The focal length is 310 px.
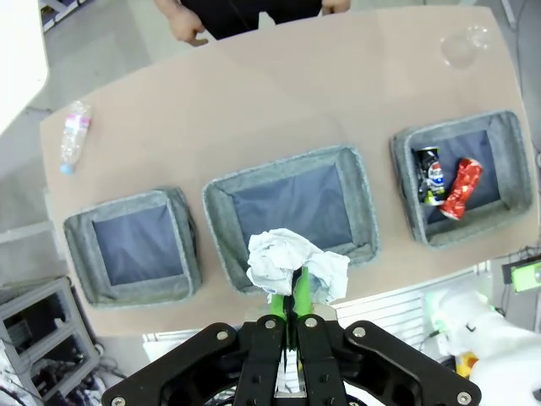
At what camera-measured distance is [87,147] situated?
0.62m

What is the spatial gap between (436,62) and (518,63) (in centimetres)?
145.6

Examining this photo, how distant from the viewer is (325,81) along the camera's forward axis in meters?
0.56

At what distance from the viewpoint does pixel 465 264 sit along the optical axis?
1.925 ft

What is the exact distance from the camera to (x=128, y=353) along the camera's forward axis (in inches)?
66.01

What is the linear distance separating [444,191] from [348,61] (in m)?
0.33

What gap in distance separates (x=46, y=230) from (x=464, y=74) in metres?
2.24

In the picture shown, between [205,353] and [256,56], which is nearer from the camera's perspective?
[205,353]

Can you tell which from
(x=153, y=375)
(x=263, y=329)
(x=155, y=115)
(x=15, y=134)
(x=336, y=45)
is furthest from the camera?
(x=15, y=134)

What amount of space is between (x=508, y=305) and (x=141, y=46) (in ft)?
8.78

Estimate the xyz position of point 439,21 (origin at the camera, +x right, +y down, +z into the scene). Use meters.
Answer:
(0.369, -0.415, 0.521)

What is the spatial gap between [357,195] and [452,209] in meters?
0.19

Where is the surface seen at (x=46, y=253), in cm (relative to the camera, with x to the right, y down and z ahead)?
(-152.7, 30.4, 164.2)

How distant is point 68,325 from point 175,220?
5.136 feet

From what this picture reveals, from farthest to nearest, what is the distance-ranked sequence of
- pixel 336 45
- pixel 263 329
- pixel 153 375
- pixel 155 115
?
1. pixel 155 115
2. pixel 336 45
3. pixel 263 329
4. pixel 153 375

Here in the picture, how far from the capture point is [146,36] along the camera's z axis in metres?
1.45

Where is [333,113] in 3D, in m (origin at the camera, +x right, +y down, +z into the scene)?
(0.117, -0.184, 0.572)

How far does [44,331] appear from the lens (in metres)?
1.45

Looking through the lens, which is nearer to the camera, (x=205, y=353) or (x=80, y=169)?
(x=205, y=353)

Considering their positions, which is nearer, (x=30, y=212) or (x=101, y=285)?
(x=101, y=285)

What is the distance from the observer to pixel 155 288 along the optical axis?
0.64 meters

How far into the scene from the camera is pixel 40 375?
134.1 cm

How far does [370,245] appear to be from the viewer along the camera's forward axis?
1.826 ft
